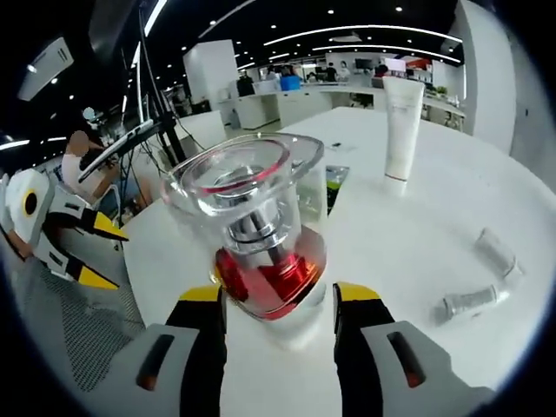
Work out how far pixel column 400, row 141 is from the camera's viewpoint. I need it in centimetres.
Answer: about 20.8cm
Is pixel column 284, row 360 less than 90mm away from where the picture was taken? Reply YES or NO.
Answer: NO
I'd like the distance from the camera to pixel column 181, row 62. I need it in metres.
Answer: about 3.433m
